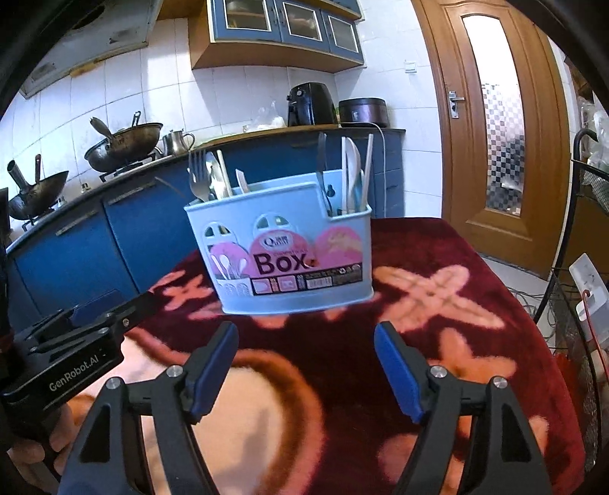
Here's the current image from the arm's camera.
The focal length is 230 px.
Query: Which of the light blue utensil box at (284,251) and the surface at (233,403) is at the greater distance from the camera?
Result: The light blue utensil box at (284,251)
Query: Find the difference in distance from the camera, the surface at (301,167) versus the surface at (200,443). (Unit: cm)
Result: Around 74.2 cm
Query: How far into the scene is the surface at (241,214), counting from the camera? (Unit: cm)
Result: Around 21.4 cm
